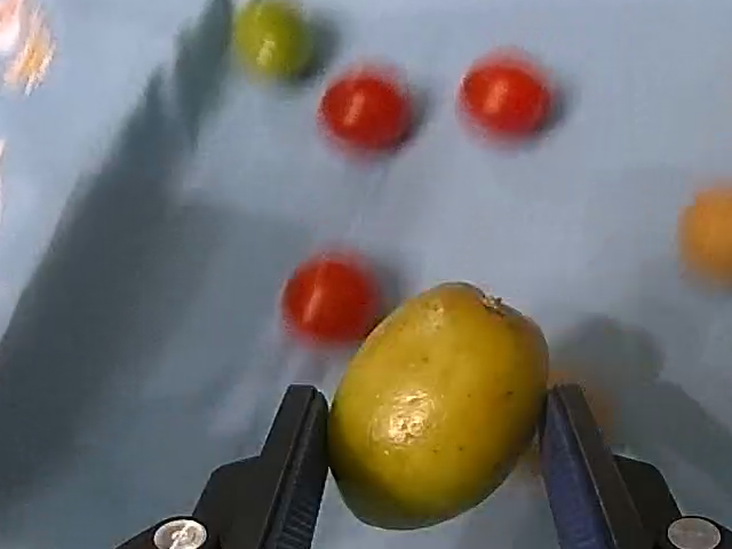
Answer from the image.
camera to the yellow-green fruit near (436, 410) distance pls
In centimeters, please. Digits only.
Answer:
10.5
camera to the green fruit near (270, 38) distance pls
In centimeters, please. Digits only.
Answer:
27.0
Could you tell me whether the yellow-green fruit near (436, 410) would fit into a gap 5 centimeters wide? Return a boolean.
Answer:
true
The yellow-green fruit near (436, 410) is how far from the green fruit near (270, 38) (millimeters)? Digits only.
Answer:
204
